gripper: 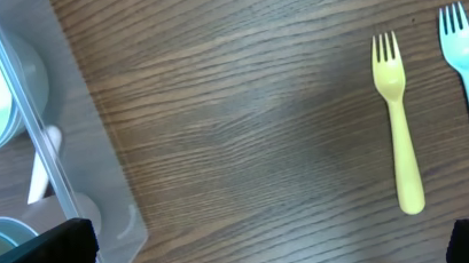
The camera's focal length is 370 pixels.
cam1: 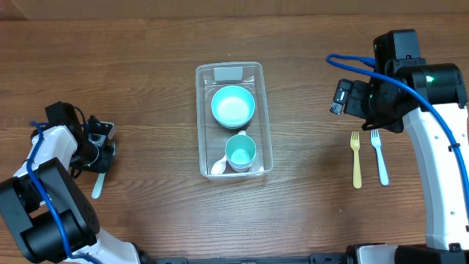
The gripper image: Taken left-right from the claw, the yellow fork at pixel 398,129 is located four inches right.
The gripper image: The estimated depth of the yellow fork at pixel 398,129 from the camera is twelve inches.
